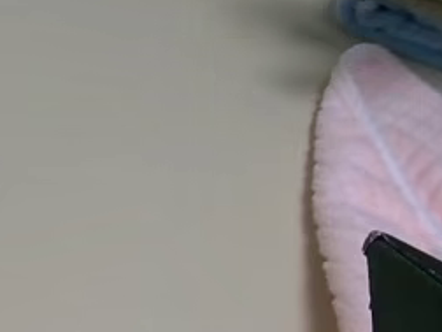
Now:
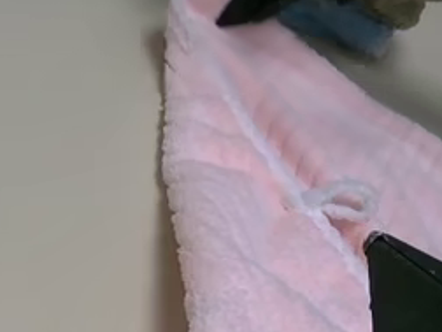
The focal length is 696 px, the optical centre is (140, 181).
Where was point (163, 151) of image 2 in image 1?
[313, 192]
